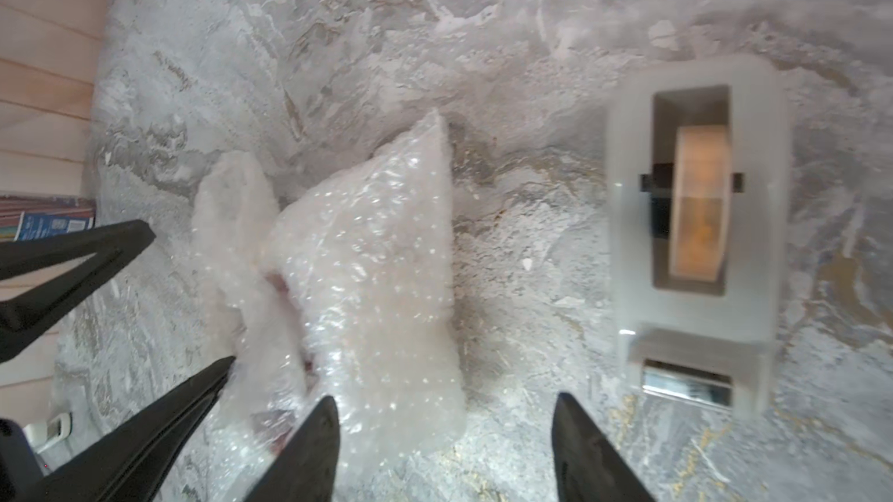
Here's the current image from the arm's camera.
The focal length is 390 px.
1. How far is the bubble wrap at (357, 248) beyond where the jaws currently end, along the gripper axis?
About 79 millimetres, forward only.
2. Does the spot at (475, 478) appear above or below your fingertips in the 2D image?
The spot at (475, 478) appears below the fingertips in the 2D image.
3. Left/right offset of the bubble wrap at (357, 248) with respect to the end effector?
That's 41 millimetres left.
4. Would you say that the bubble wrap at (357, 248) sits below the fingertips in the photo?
No.
